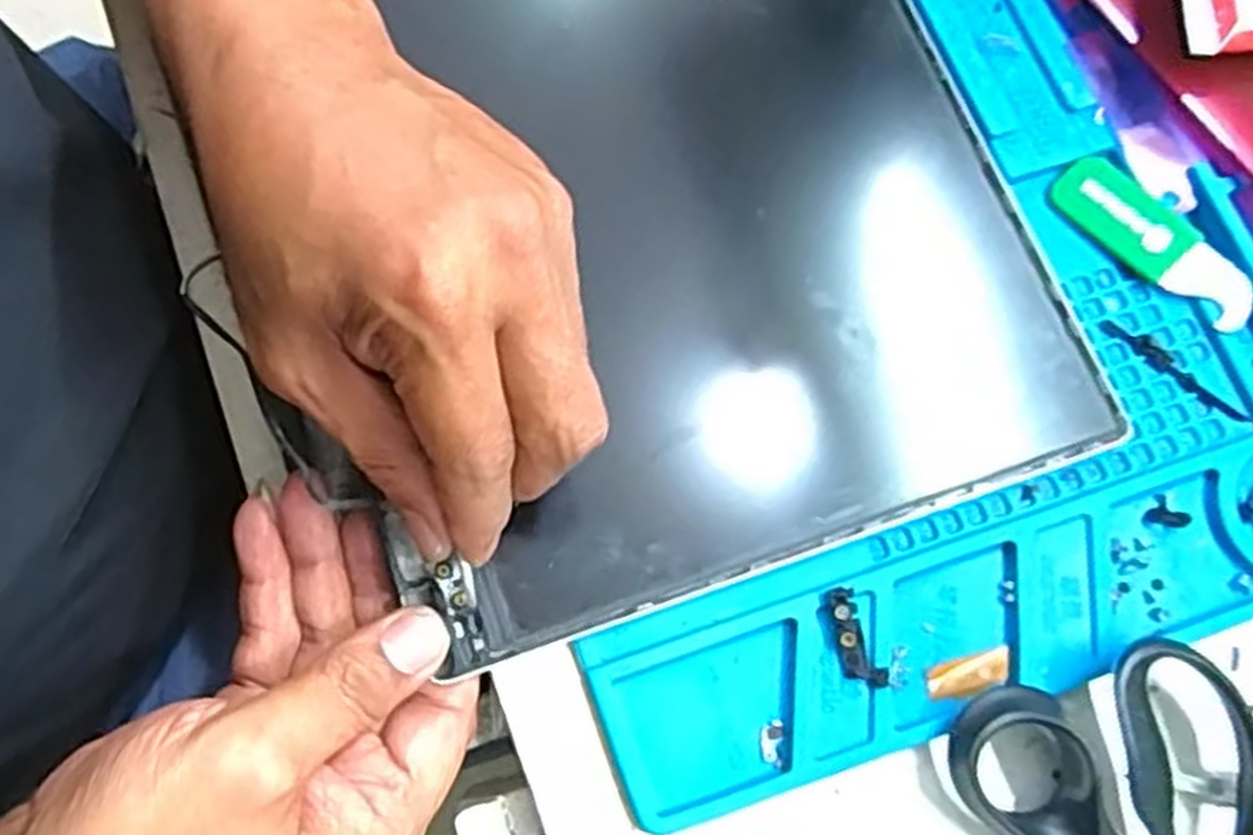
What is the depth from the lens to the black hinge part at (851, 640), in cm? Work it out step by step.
Edges: (828, 592), (875, 690)
Actual span across the line of sight ≈ 3.2 cm
Span in the image = √((875 - 828)² + (690 - 592)²) = 109 px
Focal length ≈ 990 px
Distance = focal length × actual span / span in the image = 990 × 3.2 / 109 = 29.1 cm
